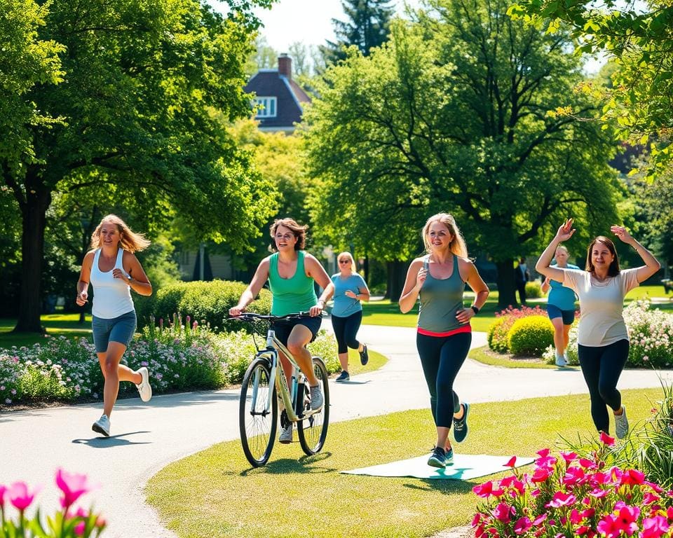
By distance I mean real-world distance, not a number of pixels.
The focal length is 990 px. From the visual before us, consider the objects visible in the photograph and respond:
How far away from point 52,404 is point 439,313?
630 cm

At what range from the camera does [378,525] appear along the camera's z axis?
19.7ft

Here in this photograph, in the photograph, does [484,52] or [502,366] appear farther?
[484,52]

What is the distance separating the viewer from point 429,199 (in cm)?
4081

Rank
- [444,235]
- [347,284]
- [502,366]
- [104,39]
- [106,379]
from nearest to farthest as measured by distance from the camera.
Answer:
[444,235], [106,379], [347,284], [502,366], [104,39]

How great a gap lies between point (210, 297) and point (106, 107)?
4687mm

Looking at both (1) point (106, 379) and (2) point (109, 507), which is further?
(1) point (106, 379)

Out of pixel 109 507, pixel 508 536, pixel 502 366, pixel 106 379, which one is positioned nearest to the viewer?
pixel 508 536

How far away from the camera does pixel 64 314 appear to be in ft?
138

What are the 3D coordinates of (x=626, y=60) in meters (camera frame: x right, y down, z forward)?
(3.21, -2.31, 10.98)

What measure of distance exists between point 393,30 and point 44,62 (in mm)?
30180

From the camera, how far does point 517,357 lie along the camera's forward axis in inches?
781

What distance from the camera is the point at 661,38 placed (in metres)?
9.49

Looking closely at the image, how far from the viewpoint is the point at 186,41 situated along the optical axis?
2386cm

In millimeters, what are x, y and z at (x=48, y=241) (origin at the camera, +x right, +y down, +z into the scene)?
(-10084, -970, 34781)

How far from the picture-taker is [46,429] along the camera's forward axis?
1016cm

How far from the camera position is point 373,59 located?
44938 millimetres

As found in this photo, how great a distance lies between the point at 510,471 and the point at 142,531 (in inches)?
118

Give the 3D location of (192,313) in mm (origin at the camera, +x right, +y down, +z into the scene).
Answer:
(-3116, 963, 21469)

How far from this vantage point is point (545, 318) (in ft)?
65.9

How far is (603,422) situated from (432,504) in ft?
8.86

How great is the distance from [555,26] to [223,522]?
260 inches

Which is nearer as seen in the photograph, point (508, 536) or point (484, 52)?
point (508, 536)
